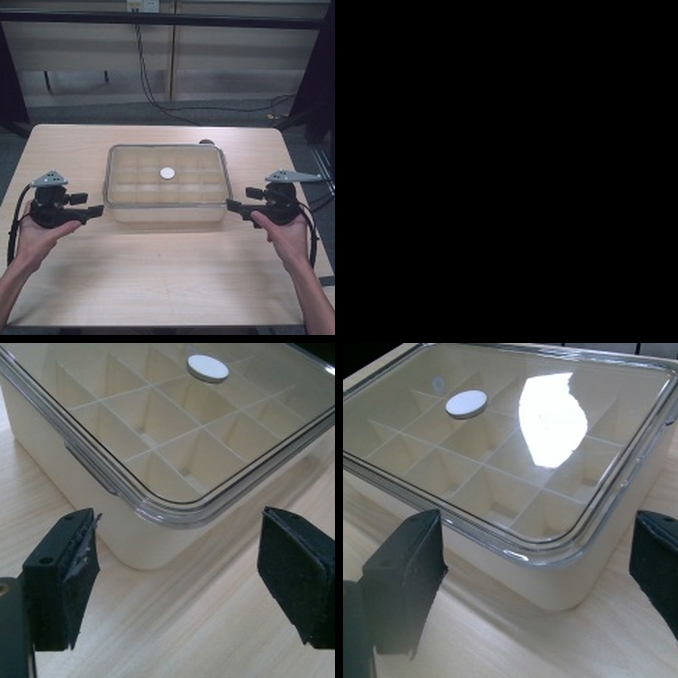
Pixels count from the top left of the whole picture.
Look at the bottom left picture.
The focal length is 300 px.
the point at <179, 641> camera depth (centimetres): 19.0
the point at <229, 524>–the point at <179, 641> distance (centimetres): 10.8
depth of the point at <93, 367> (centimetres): 28.3
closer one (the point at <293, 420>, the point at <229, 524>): point at <229, 524>
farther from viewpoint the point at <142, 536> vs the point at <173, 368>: point at <173, 368>
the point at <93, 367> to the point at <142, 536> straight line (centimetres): 19.7
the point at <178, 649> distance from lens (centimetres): 18.7
